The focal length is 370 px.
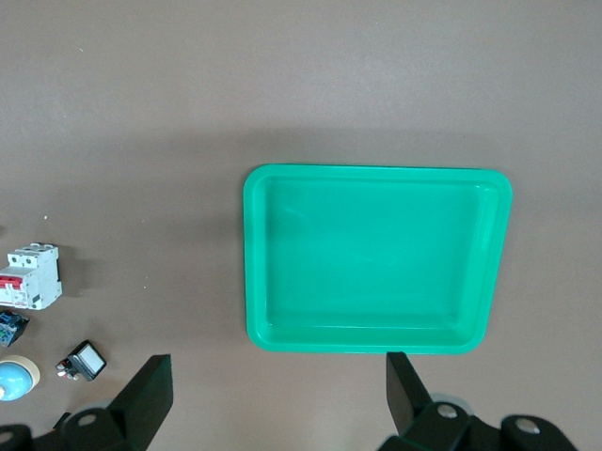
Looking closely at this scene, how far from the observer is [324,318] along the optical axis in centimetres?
52.4

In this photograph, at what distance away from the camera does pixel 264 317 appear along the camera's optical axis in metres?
0.518

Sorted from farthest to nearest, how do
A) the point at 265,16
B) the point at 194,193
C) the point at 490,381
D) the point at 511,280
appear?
the point at 490,381 → the point at 511,280 → the point at 194,193 → the point at 265,16

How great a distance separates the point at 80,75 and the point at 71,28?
1.96 inches

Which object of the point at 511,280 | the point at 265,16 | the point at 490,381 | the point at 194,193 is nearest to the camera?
the point at 265,16

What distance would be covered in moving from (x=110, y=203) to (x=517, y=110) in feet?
1.728

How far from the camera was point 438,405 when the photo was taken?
0.353ft

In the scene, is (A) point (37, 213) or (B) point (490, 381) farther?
(B) point (490, 381)

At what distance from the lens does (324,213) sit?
478 mm

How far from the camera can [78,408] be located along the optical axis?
1.893 feet

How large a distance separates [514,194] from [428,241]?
12.4 cm

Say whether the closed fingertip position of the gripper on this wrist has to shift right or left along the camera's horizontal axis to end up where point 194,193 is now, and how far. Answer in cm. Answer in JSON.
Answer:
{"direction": "left", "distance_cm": 13.0}

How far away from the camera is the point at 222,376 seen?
0.555m

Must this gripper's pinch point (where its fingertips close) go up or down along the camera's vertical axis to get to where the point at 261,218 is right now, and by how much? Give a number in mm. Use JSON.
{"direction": "up", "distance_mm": 71}

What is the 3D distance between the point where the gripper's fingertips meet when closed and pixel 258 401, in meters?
0.462

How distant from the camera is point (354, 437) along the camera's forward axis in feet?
1.934

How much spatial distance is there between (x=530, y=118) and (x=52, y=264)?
643 millimetres

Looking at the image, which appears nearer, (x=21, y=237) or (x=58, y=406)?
(x=21, y=237)

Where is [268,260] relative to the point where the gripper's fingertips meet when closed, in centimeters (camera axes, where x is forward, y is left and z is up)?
(33.5, 3.7, 1.4)

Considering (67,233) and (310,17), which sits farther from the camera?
(67,233)

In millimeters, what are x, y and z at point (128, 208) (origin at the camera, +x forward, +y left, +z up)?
(477, 230, 25)

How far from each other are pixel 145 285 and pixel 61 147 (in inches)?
8.19

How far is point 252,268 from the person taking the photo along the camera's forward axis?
1.561 ft

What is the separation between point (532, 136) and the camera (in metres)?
0.447

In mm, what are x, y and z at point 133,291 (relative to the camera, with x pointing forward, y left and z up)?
(514, 241, -92)

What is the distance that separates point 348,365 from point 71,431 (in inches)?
19.37

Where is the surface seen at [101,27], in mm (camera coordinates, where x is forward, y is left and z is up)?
(413, 232, 229)
